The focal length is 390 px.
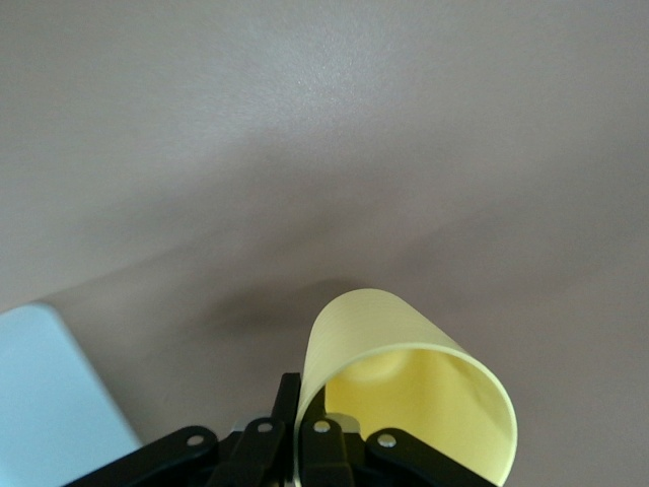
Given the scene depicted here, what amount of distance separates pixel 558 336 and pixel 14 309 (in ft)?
1.167

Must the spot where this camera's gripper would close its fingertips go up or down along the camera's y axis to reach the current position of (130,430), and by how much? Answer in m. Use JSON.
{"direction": "down", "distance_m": 0.061}

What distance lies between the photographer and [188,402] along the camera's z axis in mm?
263

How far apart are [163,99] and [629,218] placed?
301 mm

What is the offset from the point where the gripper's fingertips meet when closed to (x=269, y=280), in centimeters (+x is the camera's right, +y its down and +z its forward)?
(-2.6, -4.2, 8.1)

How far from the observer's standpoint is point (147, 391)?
0.257 meters

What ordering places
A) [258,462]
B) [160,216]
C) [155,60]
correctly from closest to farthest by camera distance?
[258,462] < [155,60] < [160,216]

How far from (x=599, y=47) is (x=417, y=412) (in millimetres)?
231

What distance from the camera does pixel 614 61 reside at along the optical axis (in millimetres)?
231

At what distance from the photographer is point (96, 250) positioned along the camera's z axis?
22.8cm

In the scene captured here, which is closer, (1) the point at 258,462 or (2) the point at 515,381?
(1) the point at 258,462

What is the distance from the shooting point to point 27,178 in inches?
8.42

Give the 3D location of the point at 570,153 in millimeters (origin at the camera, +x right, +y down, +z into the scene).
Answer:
(152, -59, 244)

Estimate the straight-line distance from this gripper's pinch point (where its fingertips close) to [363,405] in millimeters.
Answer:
51

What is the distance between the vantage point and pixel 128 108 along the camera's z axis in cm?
21.0

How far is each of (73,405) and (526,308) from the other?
1.002 feet

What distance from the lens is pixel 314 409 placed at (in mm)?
132

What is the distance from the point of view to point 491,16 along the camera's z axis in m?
0.217

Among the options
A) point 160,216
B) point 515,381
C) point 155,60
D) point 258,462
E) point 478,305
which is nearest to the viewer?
point 258,462

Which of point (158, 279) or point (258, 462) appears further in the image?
point (158, 279)

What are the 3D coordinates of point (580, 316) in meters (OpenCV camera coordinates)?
(0.181, 0.049, 0.278)

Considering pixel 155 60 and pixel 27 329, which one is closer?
pixel 155 60

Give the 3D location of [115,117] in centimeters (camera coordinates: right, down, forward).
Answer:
(-11.5, -7.1, 21.0)

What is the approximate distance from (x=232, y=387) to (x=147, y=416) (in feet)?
0.197

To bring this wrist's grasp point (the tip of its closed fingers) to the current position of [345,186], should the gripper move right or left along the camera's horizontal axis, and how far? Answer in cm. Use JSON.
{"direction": "right", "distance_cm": 2.1}

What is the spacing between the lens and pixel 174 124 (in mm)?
215

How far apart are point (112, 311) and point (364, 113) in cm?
19.3
